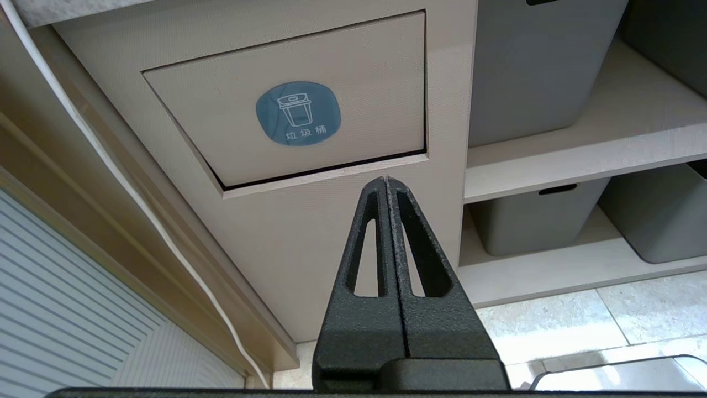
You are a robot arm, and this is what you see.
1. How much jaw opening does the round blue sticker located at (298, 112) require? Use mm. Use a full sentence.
Edge to edge, the round blue sticker located at (298, 112) spans 98 mm.
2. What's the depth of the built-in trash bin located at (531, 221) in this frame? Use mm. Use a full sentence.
The built-in trash bin located at (531, 221) appears at a camera distance of 851 mm.
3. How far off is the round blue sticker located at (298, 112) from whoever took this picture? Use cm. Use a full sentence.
The z-distance from the camera to the round blue sticker located at (298, 112) is 44.2 cm.
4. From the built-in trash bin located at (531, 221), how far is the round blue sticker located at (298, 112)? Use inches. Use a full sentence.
The built-in trash bin located at (531, 221) and the round blue sticker located at (298, 112) are 25.7 in apart.
